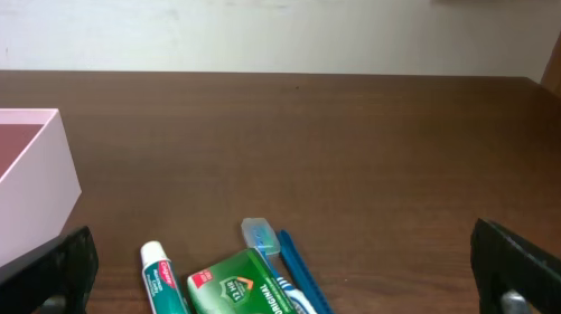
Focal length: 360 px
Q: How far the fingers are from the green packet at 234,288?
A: About 16.6 centimetres from the green packet at 234,288.
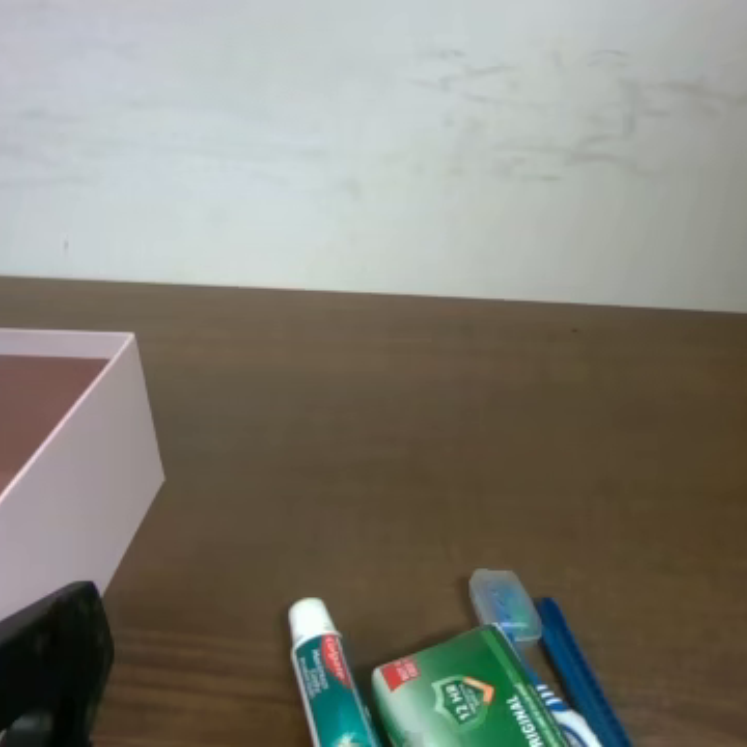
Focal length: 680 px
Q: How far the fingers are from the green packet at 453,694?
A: About 16.7 centimetres from the green packet at 453,694.
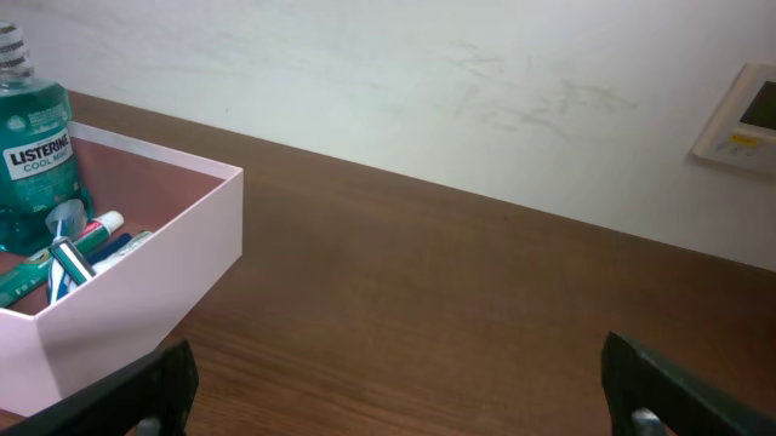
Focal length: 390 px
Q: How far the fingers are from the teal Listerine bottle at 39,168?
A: About 35.1 centimetres from the teal Listerine bottle at 39,168.
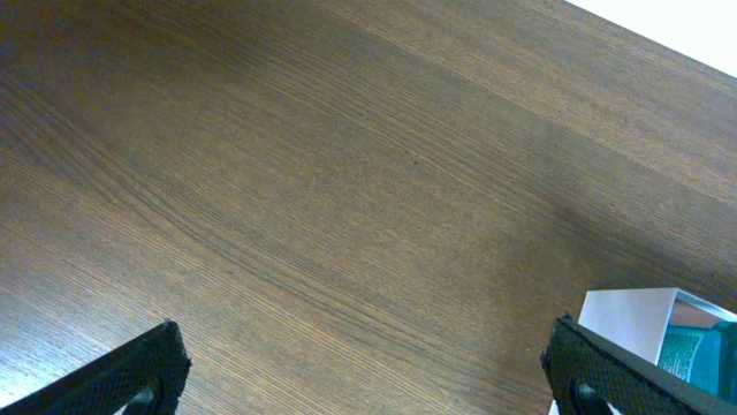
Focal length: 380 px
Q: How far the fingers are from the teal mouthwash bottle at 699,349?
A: About 24.1 centimetres from the teal mouthwash bottle at 699,349.
